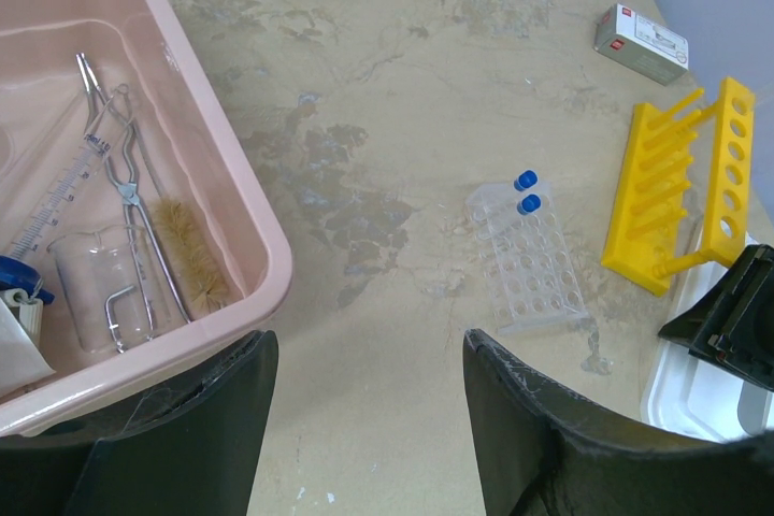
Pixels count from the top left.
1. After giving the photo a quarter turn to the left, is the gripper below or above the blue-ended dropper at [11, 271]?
Above.
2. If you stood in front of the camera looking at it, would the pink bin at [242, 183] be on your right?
Yes.
